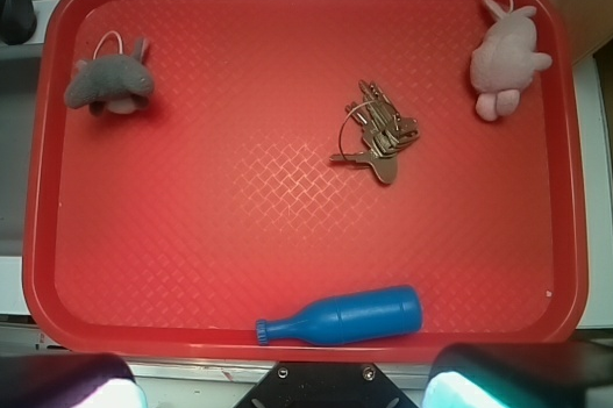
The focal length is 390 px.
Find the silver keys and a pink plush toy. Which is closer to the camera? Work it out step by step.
Silver keys: pixel (377, 131), depth: about 28.4 cm
Pink plush toy: pixel (505, 55), depth: about 25.4 cm
Comparison: 25.4 < 28.4
Closer: pink plush toy
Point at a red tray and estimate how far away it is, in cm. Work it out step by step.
Location: (265, 248)
Edges: (31, 158), (580, 164)
Size in the image = sqrt((580 - 31)^2 + (164 - 158)^2) = 549 px
Actual size: about 40.9 cm
Depth = focal length * actual size / size in the image = 390 * 40.9 / 549 = 29.1 cm
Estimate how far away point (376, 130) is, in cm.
28.4
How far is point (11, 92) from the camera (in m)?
0.311
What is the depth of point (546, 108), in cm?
28.2
